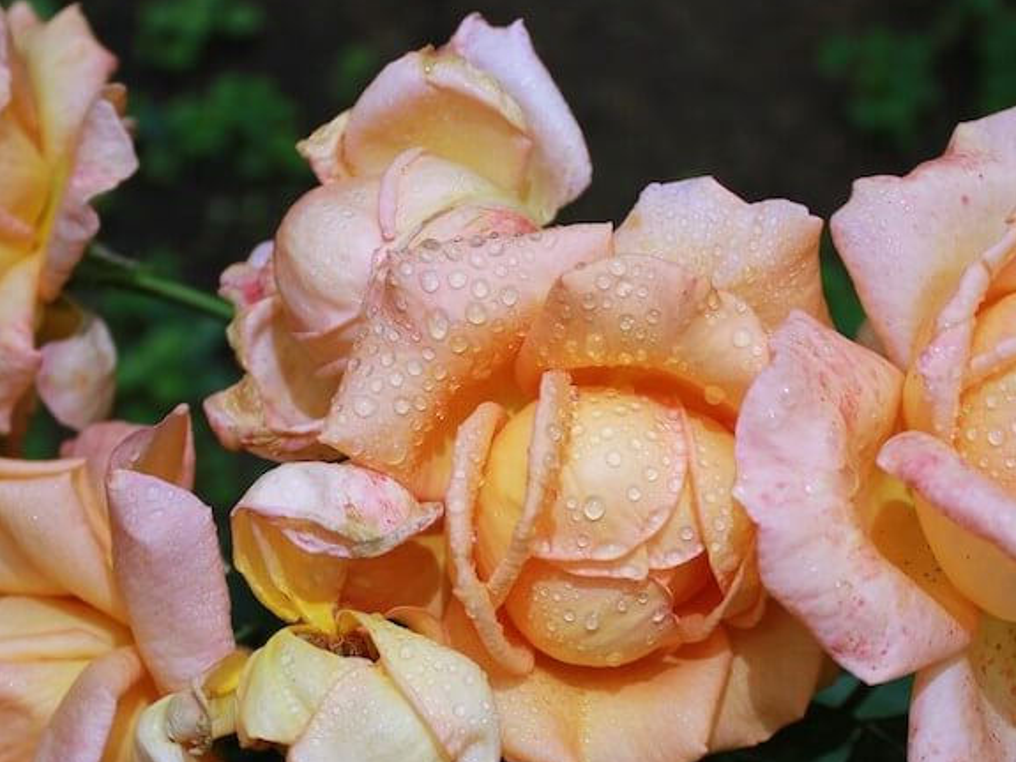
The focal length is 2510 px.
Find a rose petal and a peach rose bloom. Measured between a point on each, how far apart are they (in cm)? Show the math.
Rose petal: pixel (838, 510), depth ≈ 38.4 cm
Peach rose bloom: pixel (80, 732), depth ≈ 40.5 cm
Gap across the image ≈ 12.4 cm
Depth gap = 40.5 - 38.4 = 2.1 cm
Straight-line distance = √(gap across the image² + depth gap²) = √(12.4² + 2.1²) = 12.6 cm
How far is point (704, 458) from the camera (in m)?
0.398
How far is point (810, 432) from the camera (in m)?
0.383
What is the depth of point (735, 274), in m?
0.403
